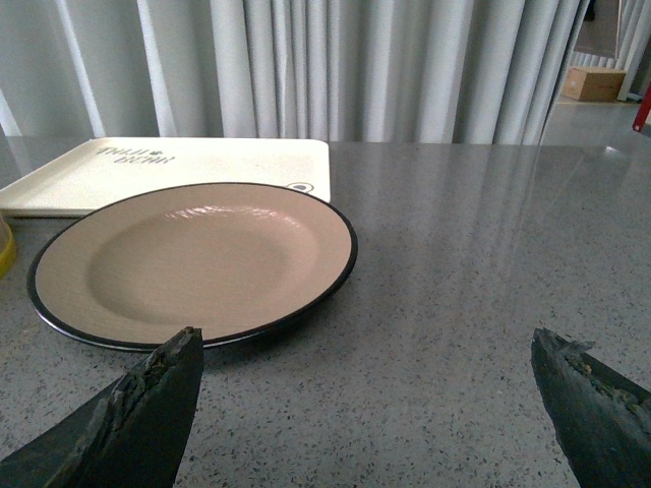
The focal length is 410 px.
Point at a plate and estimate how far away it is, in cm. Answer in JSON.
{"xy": [227, 259], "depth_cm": 33.8}
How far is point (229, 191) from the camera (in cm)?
38.3
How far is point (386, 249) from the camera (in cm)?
39.2
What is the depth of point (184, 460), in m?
0.203
